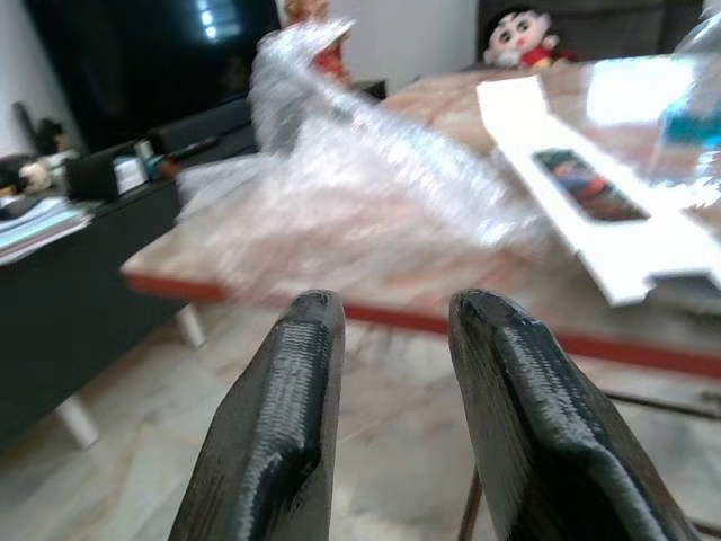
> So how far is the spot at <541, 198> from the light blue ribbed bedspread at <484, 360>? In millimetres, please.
I can't see the light blue ribbed bedspread here.
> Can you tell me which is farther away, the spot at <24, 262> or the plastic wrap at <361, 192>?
the spot at <24, 262>
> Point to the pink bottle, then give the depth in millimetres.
I don't see the pink bottle anywhere in the frame.
